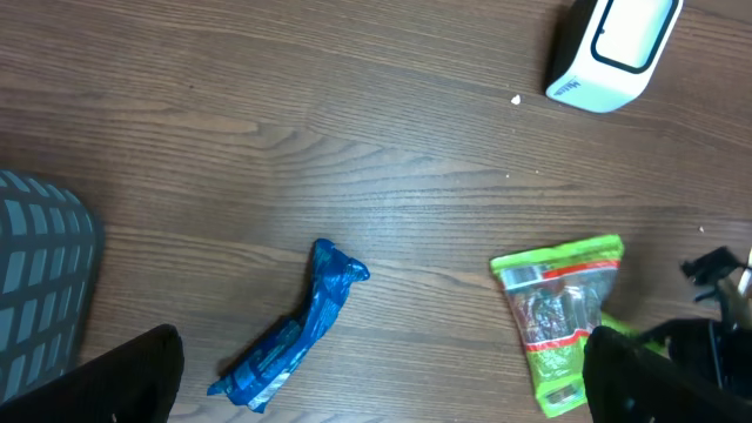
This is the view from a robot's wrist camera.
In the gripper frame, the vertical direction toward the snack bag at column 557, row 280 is down.
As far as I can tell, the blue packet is 34 centimeters from the camera.
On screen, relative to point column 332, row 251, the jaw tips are lower.
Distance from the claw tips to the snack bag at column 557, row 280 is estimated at 40 centimeters.
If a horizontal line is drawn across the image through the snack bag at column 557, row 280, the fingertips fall below it.
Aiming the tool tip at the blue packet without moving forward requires 11 centimeters to the left and 21 centimeters down.
